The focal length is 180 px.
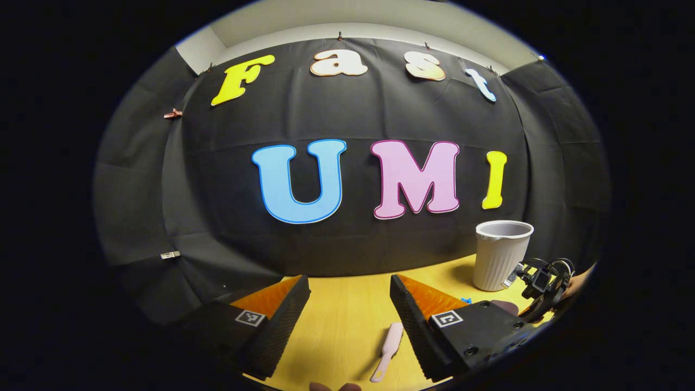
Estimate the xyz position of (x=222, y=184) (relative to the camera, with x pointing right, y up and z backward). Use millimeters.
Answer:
(-450, 59, -505)

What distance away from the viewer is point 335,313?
0.40 metres

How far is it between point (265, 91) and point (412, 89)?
50.8cm

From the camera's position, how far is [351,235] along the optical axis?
568 millimetres

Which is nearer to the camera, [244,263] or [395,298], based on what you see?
[395,298]

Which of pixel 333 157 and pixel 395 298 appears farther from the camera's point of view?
pixel 333 157

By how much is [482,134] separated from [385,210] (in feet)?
1.76

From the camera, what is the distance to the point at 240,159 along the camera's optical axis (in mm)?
489

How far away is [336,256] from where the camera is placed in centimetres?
58.7

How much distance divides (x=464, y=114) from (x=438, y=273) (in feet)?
2.35

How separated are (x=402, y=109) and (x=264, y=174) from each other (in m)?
0.50

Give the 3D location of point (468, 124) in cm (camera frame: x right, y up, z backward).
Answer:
(46.4, 32.7, -49.1)

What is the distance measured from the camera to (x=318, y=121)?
0.48m

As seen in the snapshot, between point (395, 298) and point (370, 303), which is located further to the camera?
point (370, 303)

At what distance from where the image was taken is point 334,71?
0.44 metres

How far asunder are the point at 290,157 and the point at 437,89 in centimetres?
60.2

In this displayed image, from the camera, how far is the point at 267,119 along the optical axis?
46.5 cm

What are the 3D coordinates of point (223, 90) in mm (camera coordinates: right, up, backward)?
(-495, 490, -425)

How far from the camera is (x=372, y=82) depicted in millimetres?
450

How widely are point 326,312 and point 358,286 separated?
0.559 feet

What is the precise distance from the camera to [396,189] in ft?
1.75
